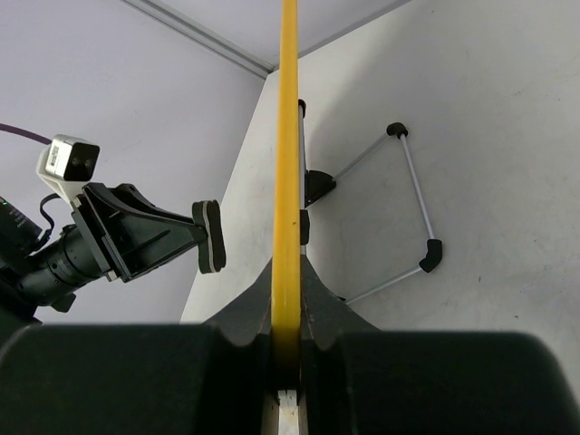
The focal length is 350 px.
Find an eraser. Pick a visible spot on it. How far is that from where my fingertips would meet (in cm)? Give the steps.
Where the fingertips would meet: at (287, 264), depth ≈ 14.9 cm
Eraser: at (208, 237), depth ≈ 34.1 cm
Forward = object depth − fingertip depth = 34.1 − 14.9 = 19.2 cm
Right of the fingertips ≈ -7.8 cm
Down from the fingertips ≈ -0.3 cm
Total distance = √(forward² + right² + down²) = √(19.2² + (-7.8)² + (-0.3)²) = 20.7 cm
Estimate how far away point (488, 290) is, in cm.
22.4
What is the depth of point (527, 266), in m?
0.209
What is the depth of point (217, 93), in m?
0.763
